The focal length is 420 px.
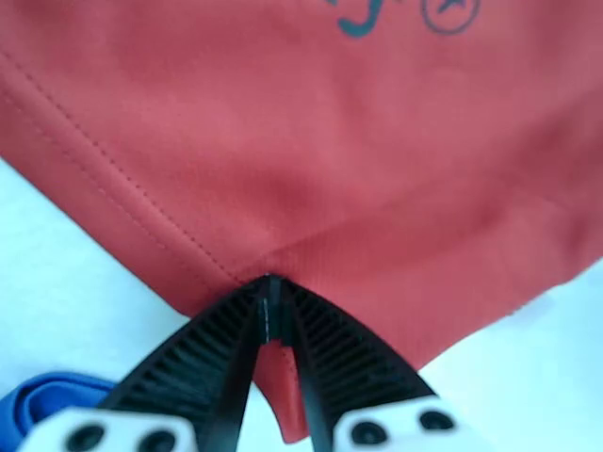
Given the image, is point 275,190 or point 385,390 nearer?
point 385,390

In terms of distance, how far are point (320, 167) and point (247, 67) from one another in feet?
0.12

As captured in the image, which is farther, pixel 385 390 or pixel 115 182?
pixel 115 182

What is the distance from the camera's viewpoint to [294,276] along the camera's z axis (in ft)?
0.45

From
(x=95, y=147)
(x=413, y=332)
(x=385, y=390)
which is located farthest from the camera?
(x=413, y=332)

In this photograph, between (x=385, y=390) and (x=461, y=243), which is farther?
(x=461, y=243)

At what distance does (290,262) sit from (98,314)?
6.2cm

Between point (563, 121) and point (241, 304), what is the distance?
13.2 cm

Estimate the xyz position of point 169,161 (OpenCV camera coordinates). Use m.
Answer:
(-0.037, -0.018, 0.118)

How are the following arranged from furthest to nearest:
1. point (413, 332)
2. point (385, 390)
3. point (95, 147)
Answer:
point (413, 332)
point (95, 147)
point (385, 390)

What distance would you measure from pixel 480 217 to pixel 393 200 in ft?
0.12

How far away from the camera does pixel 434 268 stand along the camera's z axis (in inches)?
6.02

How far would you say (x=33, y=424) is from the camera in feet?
0.43

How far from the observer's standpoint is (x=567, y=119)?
0.15 meters

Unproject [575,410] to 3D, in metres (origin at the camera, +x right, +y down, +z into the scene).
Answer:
(0.115, 0.078, 0.179)

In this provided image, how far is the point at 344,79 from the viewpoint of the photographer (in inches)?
5.02

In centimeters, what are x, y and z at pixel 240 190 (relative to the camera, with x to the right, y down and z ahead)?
(-1.8, -1.0, 12.5)

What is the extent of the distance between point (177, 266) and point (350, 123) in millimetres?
67

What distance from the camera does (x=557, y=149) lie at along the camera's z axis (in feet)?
0.52

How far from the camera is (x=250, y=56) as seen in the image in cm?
11.8

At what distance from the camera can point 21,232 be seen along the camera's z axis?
12.0 centimetres

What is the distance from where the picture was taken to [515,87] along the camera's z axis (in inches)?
5.73

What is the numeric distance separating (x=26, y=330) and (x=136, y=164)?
64 mm
